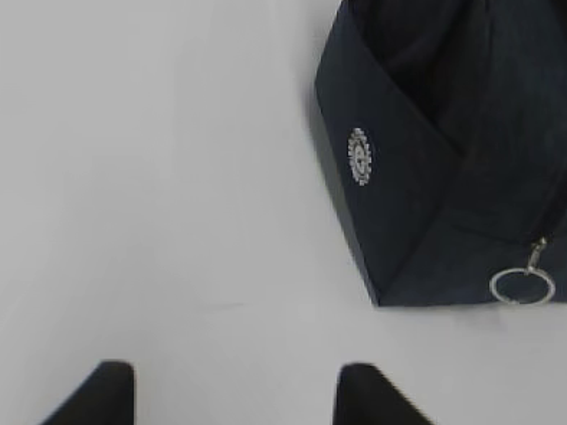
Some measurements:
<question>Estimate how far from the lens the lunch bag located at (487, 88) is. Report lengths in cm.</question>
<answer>31.2cm</answer>
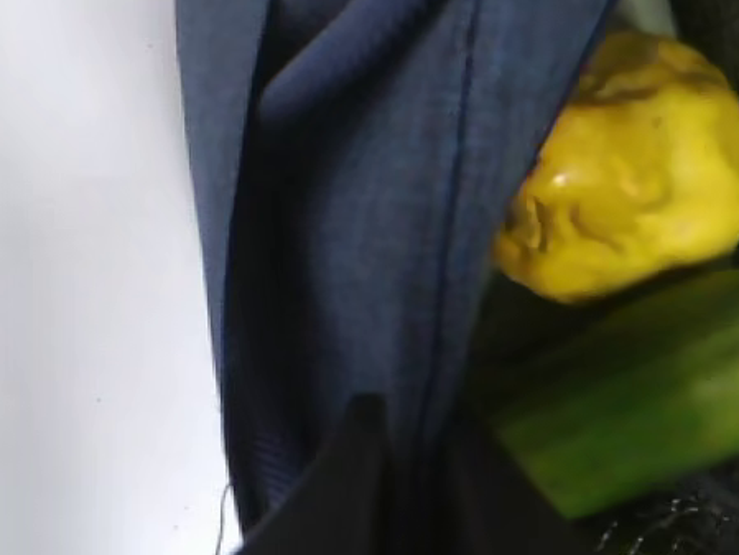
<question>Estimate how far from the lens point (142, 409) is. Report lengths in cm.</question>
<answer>32.2cm</answer>
